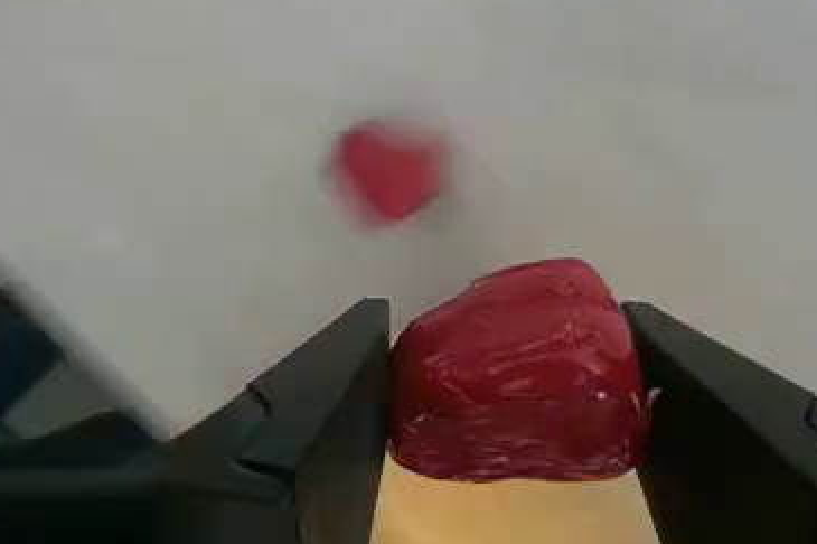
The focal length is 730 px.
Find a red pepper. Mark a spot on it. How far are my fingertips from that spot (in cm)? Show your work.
Where the fingertips would meet: pixel (510, 325), depth ≈ 10.9 cm
Red pepper: pixel (520, 401), depth ≈ 8.5 cm
Ahead = object depth - fingertip depth = 8.5 - 10.9 = -2.4 cm
Right of the fingertips ≈ -0.1 cm
Down from the fingertips ≈ 0.5 cm
Distance = √(ahead² + right² + down²) = √((-2.4)² + (-0.1)² + 0.5²) = 2.5 cm
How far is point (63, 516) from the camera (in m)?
0.035
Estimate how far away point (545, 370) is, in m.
0.085
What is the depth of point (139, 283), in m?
0.306
